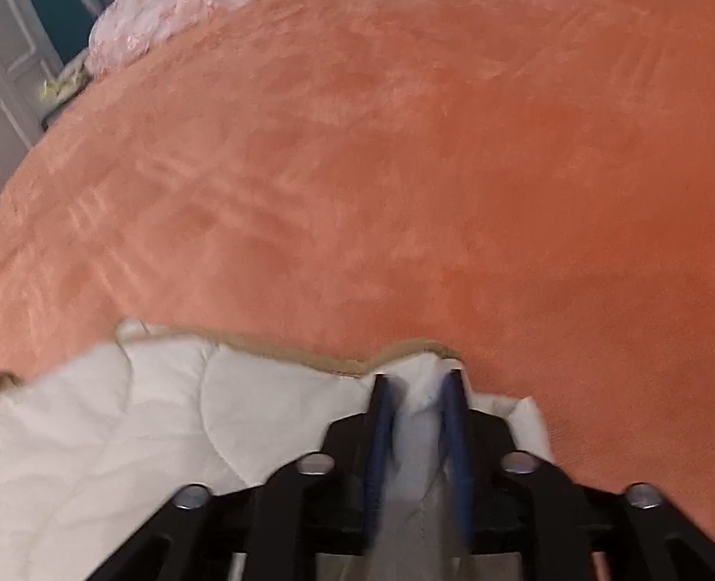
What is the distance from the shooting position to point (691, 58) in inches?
9.09

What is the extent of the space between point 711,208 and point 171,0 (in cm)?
136.3

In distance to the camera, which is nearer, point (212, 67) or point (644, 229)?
point (644, 229)

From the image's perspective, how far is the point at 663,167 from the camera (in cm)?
17.1

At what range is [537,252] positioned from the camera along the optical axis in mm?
166

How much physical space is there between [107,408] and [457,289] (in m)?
0.17

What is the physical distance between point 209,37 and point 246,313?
2.656 ft

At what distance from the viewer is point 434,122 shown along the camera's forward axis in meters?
0.25

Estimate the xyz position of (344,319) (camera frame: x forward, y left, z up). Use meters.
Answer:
(0.177, 0.006, -0.013)

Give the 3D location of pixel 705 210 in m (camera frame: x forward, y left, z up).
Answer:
(0.146, -0.169, 0.039)

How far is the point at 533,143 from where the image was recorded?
0.692 ft

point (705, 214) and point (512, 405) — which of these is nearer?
point (512, 405)

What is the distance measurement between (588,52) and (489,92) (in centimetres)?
11.7

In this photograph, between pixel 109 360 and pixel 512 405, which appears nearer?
pixel 512 405

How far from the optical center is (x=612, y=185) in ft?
0.57

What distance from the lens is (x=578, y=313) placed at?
14.2cm

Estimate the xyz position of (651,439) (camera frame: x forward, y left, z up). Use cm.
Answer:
(10.4, -9.5, -5.1)

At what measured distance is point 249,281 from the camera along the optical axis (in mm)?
212

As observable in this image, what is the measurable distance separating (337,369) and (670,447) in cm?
12.7

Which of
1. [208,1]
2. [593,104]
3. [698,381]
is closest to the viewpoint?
[698,381]

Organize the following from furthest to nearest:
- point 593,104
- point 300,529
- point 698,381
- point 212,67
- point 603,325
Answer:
point 212,67
point 593,104
point 603,325
point 698,381
point 300,529

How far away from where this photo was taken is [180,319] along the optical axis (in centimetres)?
21.5

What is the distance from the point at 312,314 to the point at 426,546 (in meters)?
0.11
